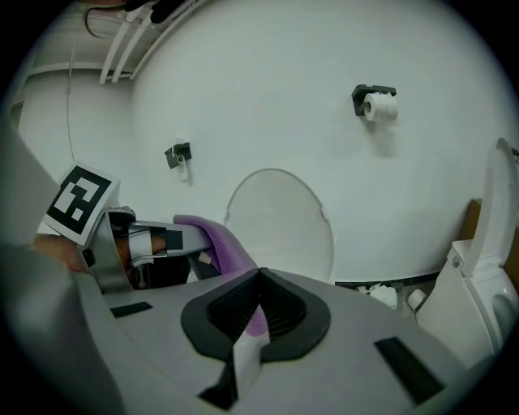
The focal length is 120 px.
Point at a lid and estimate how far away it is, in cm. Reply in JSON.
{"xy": [280, 223], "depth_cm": 33.7}
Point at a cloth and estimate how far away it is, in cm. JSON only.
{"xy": [217, 239], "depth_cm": 12.6}
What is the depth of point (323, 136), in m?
0.434
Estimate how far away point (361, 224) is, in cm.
49.5
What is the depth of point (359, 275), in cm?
58.2
